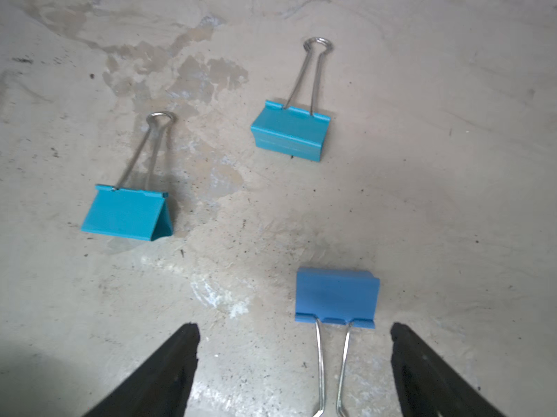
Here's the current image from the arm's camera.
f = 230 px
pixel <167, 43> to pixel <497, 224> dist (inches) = 11.8
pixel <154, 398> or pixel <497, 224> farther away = pixel <497, 224>
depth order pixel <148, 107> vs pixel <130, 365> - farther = pixel <148, 107>
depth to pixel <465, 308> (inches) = 6.0
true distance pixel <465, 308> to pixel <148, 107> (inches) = 11.1
